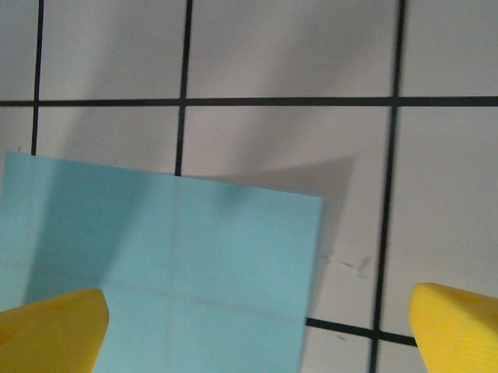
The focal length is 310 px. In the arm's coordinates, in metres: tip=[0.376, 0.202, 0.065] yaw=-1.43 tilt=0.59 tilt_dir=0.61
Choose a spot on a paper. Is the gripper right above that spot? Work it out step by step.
Paper: pixel (201, 264)
Where the gripper would land: (286, 269)
Gap right in the image ~ -0.043 m
Gap up in the image ~ 0.001 m
Image right, in the arm's axes = (cos(yaw), sin(yaw)) = (cos(-1.43), sin(-1.43)) = (0.140, -0.990)
Image up, in the arm's axes = (-sin(yaw), cos(yaw)) = (0.990, 0.140)
Move = gap right * image right + gap up * image up = -0.043 * (0.140, -0.990) + 0.001 * (0.990, 0.140) = (-0.005, 0.043) m
Goal = tip + move = (0.376, 0.202) + (-0.005, 0.043) = (0.371, 0.245) m
Distance to move = sqrt((-0.005)**2 + 0.043**2) = 0.043 m
Lined up (within 0.02 m)? 0.043 >= 0.02, so no
